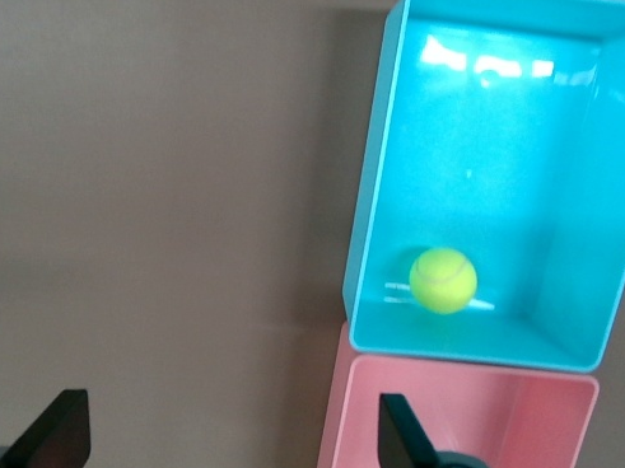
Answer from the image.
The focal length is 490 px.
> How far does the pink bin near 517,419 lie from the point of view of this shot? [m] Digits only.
0.567
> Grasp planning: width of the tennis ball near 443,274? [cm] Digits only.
6.3
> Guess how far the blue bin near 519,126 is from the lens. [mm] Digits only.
502
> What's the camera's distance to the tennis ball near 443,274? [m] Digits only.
0.480
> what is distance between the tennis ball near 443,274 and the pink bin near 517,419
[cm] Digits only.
23.0
